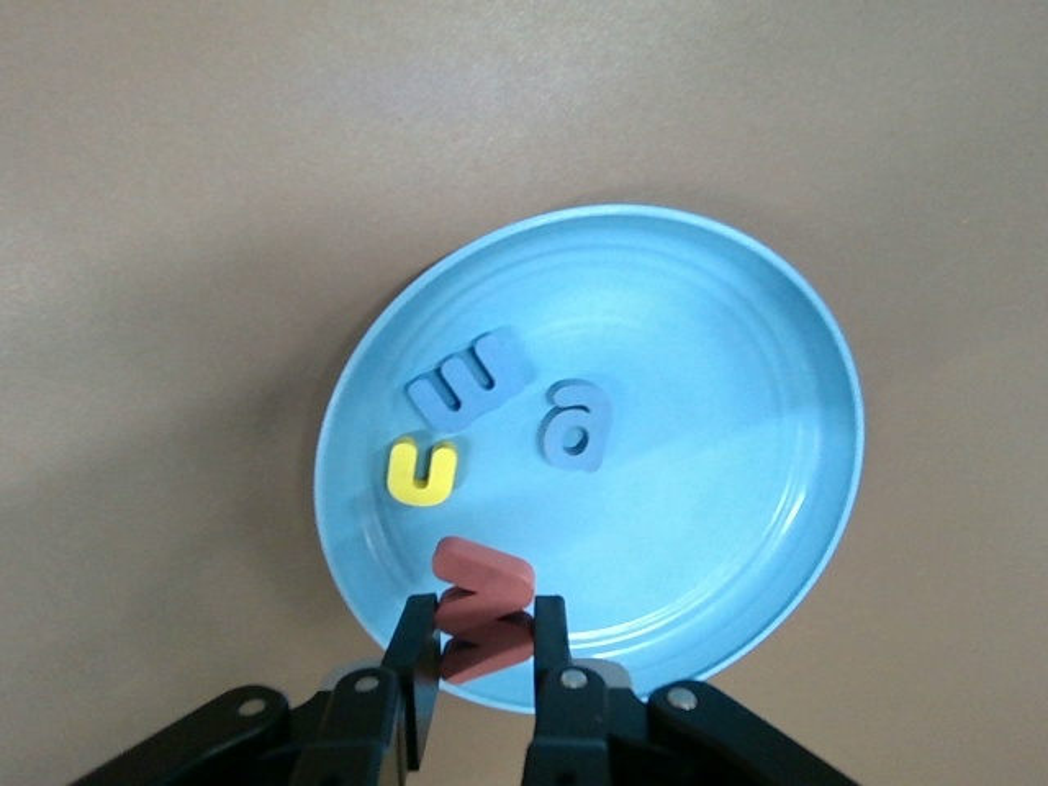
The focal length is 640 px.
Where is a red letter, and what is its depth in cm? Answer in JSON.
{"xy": [485, 609], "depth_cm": 14.8}
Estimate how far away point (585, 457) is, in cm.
23.7
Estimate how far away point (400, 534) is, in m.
0.237
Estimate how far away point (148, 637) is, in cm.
24.2
